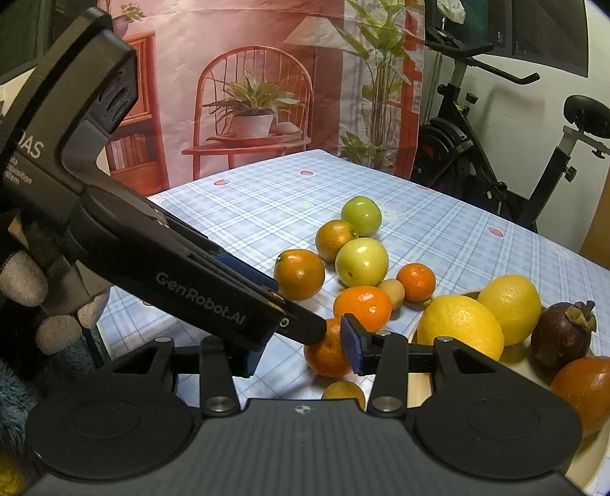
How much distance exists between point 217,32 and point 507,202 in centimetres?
118.4

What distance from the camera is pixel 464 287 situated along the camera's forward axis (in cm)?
26.0

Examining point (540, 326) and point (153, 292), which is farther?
point (540, 326)

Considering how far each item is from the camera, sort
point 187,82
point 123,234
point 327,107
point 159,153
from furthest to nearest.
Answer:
point 327,107 → point 159,153 → point 187,82 → point 123,234

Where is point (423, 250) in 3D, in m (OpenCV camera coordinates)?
(0.141, -0.004, 0.316)

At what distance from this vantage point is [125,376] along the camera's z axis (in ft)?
0.200

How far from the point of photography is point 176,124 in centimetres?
80.7

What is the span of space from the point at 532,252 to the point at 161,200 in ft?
1.912

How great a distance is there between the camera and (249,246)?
31.3cm

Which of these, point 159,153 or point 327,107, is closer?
point 159,153

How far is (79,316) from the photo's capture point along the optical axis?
0.382ft

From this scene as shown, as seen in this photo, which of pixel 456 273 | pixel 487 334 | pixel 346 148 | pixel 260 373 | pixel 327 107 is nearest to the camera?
pixel 487 334

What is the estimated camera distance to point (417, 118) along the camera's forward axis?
1.065 metres

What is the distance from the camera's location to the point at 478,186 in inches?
38.97

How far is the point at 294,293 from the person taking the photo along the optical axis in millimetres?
234

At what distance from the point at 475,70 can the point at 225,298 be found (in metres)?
1.579

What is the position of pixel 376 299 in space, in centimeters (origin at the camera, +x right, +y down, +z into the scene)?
(5.5, 3.4, 20.7)

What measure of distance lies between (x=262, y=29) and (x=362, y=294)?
0.924 meters

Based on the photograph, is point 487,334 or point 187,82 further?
point 187,82

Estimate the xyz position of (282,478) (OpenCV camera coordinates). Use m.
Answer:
(-0.004, 0.038, 0.038)

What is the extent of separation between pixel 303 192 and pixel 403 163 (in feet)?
2.953

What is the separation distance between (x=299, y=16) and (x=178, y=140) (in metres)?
0.593

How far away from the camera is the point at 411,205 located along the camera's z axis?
16.63 inches
